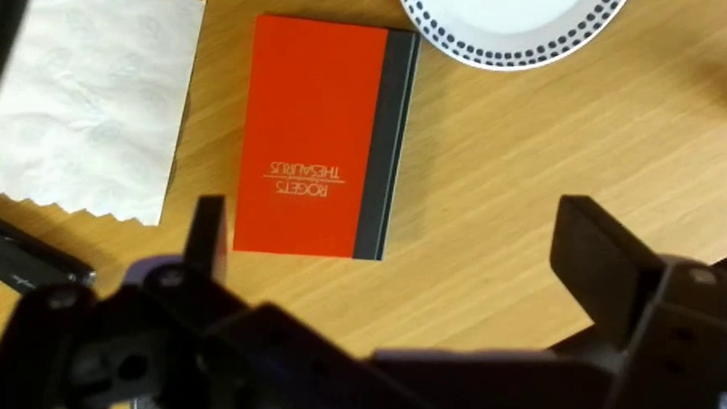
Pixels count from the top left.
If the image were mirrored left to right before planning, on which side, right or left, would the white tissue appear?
right
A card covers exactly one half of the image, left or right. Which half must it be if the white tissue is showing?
right
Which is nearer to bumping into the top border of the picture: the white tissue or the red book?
the red book
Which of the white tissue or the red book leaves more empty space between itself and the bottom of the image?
the red book
